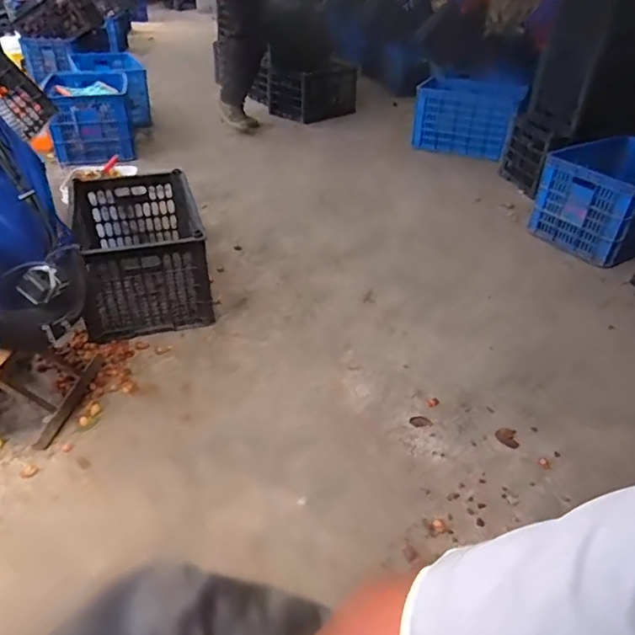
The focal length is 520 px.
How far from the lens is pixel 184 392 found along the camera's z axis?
1278 mm

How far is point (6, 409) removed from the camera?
1182mm

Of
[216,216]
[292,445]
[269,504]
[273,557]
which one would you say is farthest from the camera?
[216,216]

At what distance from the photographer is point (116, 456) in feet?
3.66

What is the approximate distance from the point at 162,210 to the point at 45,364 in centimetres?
70.0

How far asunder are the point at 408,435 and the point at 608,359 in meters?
0.66

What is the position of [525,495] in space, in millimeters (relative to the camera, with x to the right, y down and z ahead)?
(432, 370, 1079)

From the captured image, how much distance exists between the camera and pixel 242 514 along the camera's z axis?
1026 mm

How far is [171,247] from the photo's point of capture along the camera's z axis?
1368mm

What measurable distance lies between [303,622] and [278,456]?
69.4 centimetres

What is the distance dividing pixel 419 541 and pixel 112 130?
2472 millimetres

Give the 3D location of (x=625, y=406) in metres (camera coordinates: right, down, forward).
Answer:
(0.801, 0.231, 1.350)

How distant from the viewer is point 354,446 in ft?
3.79

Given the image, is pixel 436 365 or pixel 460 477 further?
pixel 436 365

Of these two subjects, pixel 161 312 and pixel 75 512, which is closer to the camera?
pixel 75 512

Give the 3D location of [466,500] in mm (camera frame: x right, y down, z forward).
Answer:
(306, 377, 1069)

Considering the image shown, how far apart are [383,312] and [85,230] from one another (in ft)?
3.34

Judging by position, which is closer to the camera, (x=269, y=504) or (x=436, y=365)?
(x=269, y=504)

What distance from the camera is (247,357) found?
4.600 ft

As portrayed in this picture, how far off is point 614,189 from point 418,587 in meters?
1.91

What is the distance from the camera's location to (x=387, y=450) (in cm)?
116.5

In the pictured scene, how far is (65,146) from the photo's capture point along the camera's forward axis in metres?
2.55

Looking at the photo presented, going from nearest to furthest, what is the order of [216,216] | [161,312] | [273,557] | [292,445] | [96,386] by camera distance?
1. [273,557]
2. [292,445]
3. [96,386]
4. [161,312]
5. [216,216]
